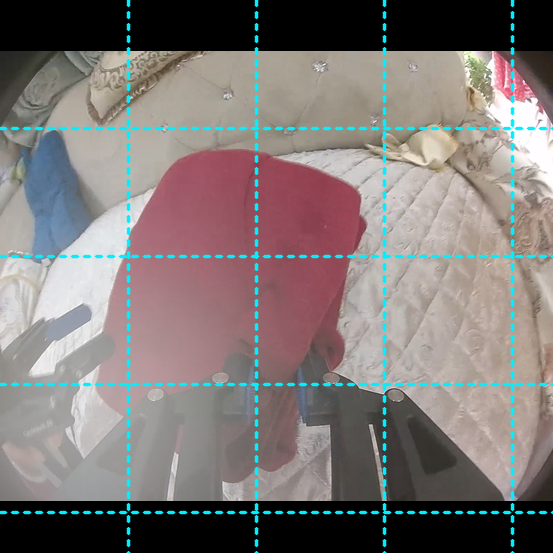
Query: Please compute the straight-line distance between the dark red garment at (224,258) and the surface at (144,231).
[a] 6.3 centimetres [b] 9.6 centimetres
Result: b
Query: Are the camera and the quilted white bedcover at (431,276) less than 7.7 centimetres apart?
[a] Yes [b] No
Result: b
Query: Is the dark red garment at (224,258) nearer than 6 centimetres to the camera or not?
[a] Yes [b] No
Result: b
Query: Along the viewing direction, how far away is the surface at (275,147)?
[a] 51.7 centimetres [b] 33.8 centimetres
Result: b
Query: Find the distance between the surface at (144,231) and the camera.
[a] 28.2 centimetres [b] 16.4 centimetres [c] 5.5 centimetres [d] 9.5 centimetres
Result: b
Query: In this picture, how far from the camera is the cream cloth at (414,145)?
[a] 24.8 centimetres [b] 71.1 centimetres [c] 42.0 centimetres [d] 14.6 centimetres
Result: a
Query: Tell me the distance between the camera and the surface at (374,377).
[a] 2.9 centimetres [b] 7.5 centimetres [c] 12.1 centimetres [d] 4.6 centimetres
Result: c
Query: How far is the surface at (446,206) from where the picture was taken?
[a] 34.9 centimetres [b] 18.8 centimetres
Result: b
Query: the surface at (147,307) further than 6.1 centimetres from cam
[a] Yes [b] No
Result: a
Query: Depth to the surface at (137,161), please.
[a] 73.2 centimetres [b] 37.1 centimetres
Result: b
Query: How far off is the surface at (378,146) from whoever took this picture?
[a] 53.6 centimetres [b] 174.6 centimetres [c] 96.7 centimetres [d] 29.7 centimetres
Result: d
